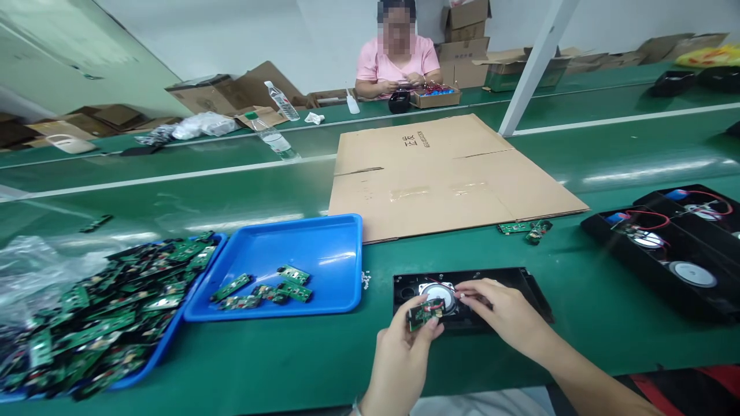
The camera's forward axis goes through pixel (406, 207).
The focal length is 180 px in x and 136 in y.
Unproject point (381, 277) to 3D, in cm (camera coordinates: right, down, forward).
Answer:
(-5.2, 19.1, 37.3)

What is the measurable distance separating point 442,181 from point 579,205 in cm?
33.8

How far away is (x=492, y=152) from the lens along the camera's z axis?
608mm

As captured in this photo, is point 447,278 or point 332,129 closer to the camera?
point 447,278

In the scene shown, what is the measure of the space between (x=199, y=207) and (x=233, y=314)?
0.521m

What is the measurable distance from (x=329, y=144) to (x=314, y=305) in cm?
137.7

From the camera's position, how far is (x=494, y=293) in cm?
22.3

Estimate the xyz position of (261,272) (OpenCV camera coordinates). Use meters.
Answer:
(-0.329, 0.196, 0.411)

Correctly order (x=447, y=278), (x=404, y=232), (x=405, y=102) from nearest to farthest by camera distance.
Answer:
(x=447, y=278)
(x=404, y=232)
(x=405, y=102)

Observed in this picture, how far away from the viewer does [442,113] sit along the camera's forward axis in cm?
108.4

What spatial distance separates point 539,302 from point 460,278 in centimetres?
13.8

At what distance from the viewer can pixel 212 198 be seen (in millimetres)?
617

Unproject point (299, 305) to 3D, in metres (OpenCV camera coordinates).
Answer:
(-0.204, 0.249, 0.345)

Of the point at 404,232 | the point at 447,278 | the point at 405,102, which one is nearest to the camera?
the point at 447,278

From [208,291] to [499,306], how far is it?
560 millimetres

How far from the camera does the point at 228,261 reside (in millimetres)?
422

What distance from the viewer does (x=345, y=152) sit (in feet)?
2.301

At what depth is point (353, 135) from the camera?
0.784m

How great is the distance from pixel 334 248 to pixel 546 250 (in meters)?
0.455

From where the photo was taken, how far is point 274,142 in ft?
2.050

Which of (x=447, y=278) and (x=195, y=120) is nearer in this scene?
(x=447, y=278)

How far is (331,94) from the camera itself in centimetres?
193.8
